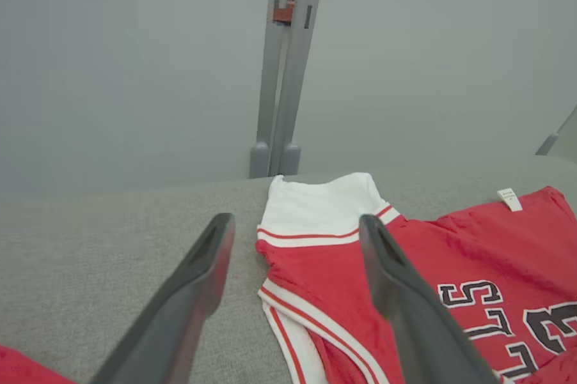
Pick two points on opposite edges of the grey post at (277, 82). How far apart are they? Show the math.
Actual span ≈ 7.9 cm
Endpoints: (261, 80), (302, 85)
Span in pixels = sqrt((302 - 261)^2 + (85 - 80)^2) = 41 px
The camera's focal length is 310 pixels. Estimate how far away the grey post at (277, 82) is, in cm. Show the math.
Depth = focal length * actual span / span in pixels = 310 * 7.9 / 41 = 59.7 cm
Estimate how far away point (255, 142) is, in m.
0.664
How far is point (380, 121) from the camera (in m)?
0.727
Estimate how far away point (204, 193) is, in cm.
34.0
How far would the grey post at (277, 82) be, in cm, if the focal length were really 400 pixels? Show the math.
Depth = focal length * actual span / span in pixels = 400 * 7.9 / 41 = 77.1 cm
